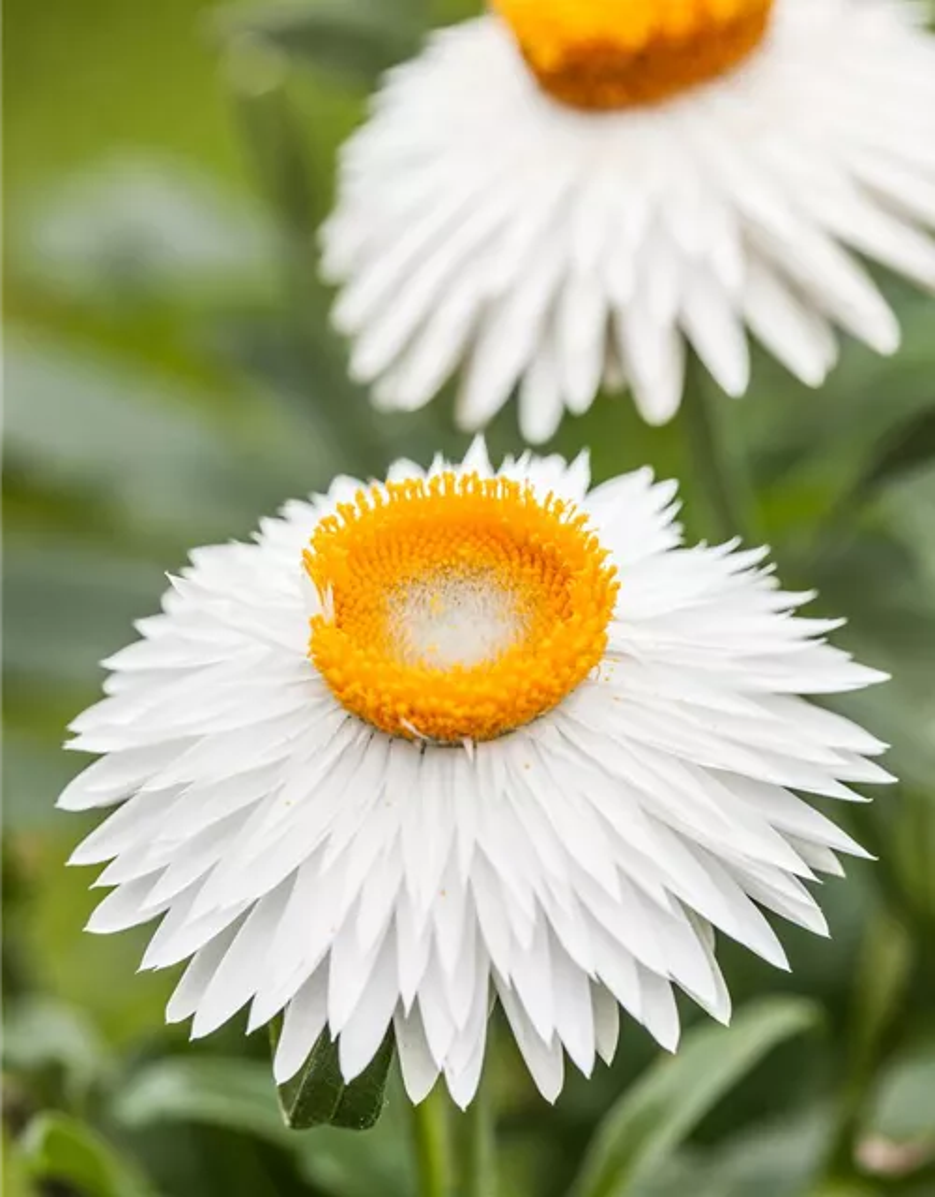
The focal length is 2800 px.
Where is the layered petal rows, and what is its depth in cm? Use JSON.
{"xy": [470, 825], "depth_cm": 19.7}
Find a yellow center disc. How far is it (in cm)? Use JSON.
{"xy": [459, 605], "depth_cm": 21.0}
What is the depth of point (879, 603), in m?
0.309
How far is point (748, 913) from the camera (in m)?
0.199
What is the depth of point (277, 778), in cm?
20.2
